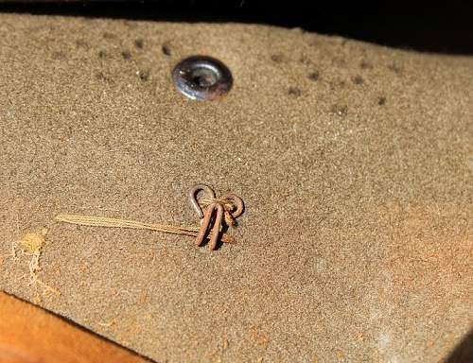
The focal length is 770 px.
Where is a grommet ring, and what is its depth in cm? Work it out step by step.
Pixel: (202, 77)
Endpoints: (172, 73), (232, 83)
Size in pixels = sqrt((232 - 172)**2 + (83 - 73)**2) = 61 px
Physical size ~ 1.1 cm
Depth = focal length * physical size / size in pixels = 770 * 1.1 / 61 = 13.9 cm
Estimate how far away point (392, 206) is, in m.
0.13
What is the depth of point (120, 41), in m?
0.14
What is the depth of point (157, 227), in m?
0.12
